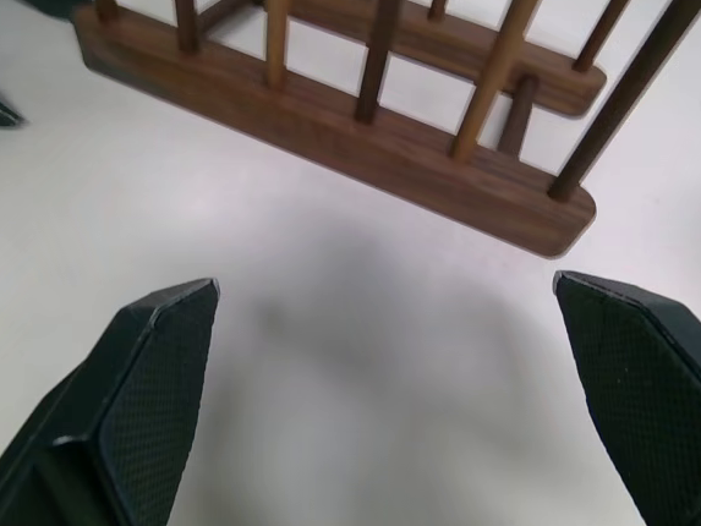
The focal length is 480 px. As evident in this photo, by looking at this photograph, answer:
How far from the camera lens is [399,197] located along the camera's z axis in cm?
18.1

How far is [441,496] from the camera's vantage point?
0.384ft

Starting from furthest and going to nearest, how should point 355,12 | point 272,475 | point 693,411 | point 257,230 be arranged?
point 355,12
point 257,230
point 272,475
point 693,411

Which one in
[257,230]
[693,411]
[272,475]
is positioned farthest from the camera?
[257,230]

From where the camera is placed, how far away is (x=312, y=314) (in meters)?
0.143

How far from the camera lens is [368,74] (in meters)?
0.160

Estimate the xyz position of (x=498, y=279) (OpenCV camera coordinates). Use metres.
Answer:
(0.050, 0.006, 0.166)

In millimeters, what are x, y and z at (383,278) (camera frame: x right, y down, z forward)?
(11, 5, 157)

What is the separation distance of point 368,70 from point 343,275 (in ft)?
0.225

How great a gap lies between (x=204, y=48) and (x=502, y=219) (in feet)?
0.427

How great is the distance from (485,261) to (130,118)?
0.145m

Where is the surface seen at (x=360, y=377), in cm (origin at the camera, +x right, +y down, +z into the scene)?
(0.3, 3.2, 13.3)

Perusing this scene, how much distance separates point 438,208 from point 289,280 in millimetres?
64

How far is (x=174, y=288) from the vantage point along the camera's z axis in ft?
0.304

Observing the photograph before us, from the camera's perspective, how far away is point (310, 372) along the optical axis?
0.131 m

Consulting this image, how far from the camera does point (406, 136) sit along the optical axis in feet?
0.568

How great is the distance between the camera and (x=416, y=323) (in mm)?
148

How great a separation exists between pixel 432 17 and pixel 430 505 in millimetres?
219

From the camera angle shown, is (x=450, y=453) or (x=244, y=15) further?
(x=244, y=15)

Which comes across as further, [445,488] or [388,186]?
[388,186]

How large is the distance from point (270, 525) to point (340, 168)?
0.121m

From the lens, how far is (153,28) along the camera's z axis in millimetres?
188
